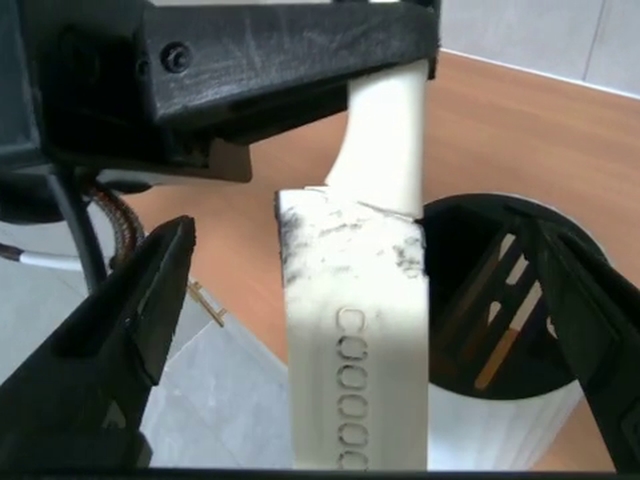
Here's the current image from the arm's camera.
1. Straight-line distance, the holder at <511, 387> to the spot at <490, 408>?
1.6 cm
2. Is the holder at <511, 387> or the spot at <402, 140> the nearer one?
the spot at <402, 140>
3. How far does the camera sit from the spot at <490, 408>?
22.1 cm
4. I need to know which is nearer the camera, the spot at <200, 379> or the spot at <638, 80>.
the spot at <638, 80>
